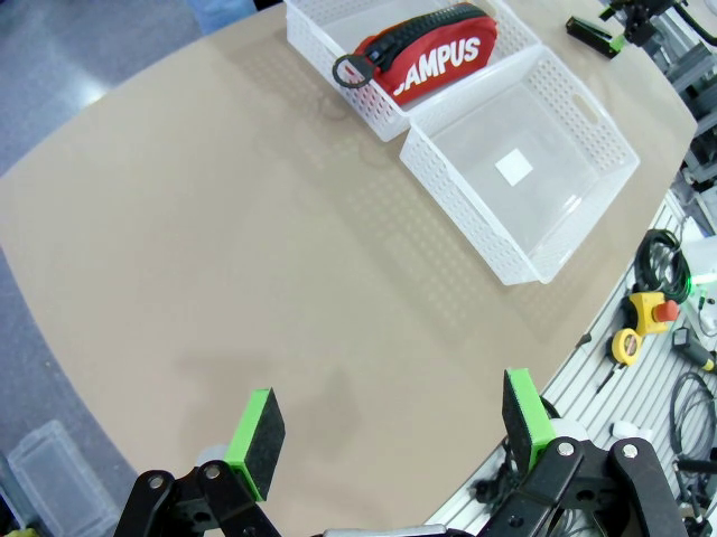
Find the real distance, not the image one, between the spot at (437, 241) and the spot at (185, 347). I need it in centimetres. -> 28.2
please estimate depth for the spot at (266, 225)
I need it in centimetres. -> 39.7
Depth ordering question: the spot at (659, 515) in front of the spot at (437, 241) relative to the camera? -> Yes
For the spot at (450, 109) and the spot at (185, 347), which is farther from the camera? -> spot at (450, 109)
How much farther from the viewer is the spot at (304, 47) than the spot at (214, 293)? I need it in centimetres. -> 6.4
